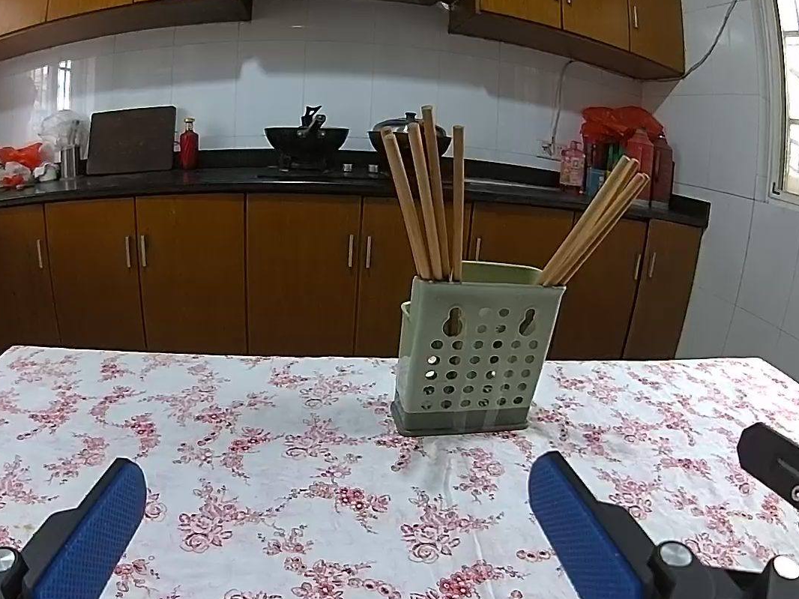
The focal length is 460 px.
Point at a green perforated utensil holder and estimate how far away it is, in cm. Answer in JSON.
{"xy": [474, 342], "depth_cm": 37.7}
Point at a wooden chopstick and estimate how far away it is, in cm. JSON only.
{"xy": [387, 135], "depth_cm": 27.2}
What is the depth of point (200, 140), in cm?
189.2
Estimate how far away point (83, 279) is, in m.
1.50
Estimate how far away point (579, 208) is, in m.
1.53
